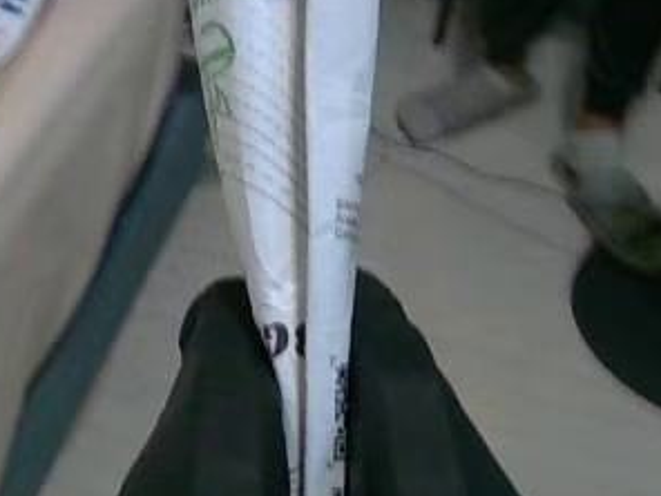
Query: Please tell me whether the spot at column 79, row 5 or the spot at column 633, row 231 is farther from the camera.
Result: the spot at column 633, row 231
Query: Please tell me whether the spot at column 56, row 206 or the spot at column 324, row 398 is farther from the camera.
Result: the spot at column 56, row 206
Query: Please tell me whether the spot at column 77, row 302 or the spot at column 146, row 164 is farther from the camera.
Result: the spot at column 146, row 164
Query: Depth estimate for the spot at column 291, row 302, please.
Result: 8.4 cm
